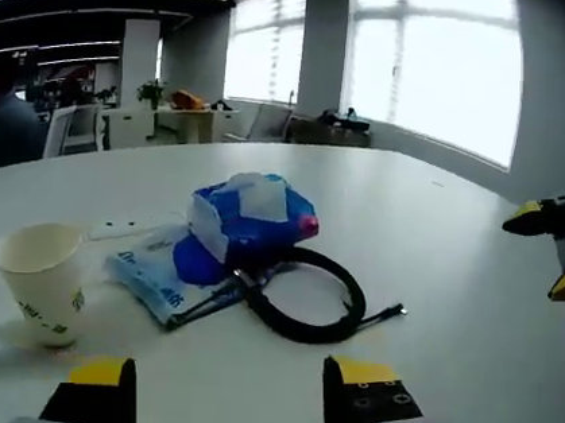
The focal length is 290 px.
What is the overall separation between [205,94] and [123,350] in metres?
5.109

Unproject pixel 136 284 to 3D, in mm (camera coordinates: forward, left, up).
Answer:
(227, 130, -66)

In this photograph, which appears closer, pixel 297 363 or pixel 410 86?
pixel 297 363

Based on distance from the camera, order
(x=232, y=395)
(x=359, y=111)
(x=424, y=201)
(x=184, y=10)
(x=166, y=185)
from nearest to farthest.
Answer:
(x=232, y=395)
(x=166, y=185)
(x=424, y=201)
(x=359, y=111)
(x=184, y=10)

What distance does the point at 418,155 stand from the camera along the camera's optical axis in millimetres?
2145

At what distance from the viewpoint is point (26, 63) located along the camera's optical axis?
172.4cm

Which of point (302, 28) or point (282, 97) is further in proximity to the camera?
point (282, 97)

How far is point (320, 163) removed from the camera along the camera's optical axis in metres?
0.942

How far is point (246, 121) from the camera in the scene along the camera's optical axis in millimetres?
3544

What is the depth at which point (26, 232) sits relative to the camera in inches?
6.20

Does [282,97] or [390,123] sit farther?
[282,97]

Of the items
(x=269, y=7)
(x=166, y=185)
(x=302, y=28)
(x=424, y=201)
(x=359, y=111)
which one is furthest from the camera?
(x=269, y=7)

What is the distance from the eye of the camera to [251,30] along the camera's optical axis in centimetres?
362.6

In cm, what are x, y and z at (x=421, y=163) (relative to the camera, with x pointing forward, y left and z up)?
(157.9, -85.2, 29.5)

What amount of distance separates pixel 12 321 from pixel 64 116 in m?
1.311

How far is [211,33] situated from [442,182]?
483.2 centimetres

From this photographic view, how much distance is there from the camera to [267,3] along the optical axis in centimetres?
327.8

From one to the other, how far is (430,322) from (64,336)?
0.351m

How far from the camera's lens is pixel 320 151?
119.5 centimetres

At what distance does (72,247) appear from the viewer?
0.165 meters

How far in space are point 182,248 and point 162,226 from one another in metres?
0.094

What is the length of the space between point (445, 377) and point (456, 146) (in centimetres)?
219.5

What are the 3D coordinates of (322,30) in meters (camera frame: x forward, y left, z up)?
(2.652, -0.515, 1.970)
